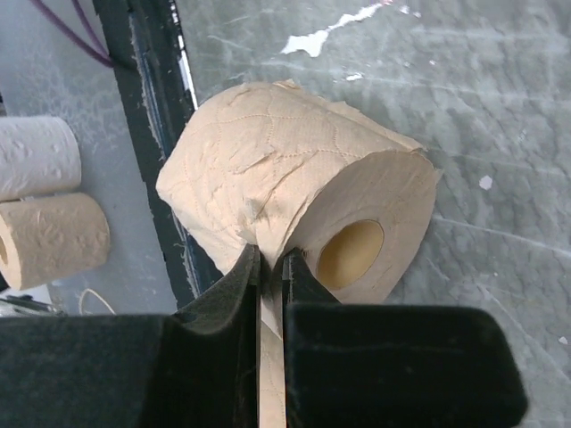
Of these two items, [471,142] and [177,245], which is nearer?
[471,142]

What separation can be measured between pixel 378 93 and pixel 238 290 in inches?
6.95

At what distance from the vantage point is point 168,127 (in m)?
0.35

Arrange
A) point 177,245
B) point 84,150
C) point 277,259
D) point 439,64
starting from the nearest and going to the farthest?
point 277,259
point 439,64
point 177,245
point 84,150

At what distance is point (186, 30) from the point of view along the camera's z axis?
311 millimetres

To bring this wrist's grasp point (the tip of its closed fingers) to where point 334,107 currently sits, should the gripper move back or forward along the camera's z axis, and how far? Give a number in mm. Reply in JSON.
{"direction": "forward", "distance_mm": 33}

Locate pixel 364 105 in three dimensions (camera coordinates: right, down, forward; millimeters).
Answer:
(48, -70, 231)

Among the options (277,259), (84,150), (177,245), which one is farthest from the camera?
(84,150)

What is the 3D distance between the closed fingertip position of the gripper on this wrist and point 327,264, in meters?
0.03

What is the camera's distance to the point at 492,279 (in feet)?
0.69

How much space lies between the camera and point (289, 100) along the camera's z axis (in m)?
0.17

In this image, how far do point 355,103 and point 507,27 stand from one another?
0.299 ft

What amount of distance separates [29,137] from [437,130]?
1.584 ft

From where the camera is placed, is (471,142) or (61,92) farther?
(61,92)

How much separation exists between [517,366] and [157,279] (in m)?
0.45

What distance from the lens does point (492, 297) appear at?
0.21m

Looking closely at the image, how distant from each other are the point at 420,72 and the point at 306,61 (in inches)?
3.23

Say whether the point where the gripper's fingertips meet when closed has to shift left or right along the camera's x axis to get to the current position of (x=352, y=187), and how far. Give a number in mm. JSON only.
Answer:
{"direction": "right", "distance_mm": 27}

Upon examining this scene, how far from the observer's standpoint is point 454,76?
0.644 ft

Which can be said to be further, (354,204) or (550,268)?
(550,268)

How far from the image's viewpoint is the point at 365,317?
0.122 ft

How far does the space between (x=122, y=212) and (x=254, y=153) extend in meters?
0.36

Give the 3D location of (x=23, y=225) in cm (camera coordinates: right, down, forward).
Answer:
(-31.8, 1.6, 41.1)

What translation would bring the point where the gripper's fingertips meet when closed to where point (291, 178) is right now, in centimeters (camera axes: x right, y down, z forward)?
(0.3, -2.9, -1.6)

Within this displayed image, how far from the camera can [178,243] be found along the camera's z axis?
38.2cm

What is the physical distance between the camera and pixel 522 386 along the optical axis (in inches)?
1.20

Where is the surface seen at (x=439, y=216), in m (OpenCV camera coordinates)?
(0.092, 0.003, 0.219)
